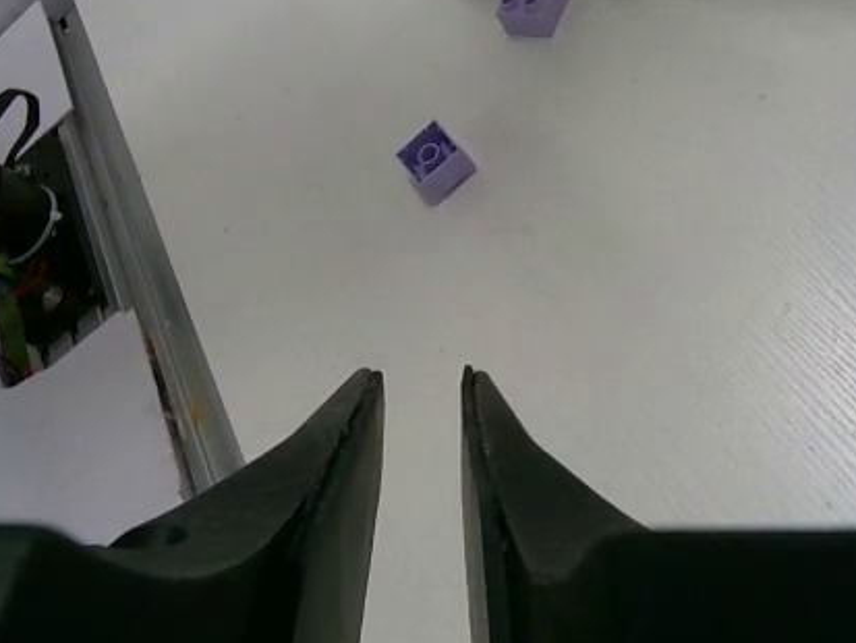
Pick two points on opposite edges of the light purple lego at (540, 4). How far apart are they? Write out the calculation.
Actual size ≈ 3.9 cm
Opposite edges: (500, 4), (566, 4)
Size in the image = 566 − 500 = 66 px
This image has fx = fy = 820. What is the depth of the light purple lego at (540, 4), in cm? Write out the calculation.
Depth = focal length × actual size ÷ size in the image = 820 × 3.9 ÷ 66 = 48.5 cm
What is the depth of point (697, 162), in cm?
40.6
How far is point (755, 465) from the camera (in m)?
0.340
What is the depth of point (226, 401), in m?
0.491
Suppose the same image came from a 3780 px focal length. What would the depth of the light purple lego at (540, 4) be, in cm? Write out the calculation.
Depth = focal length × actual size ÷ size in the image = 3780 × 3.9 ÷ 66 = 223.4 cm
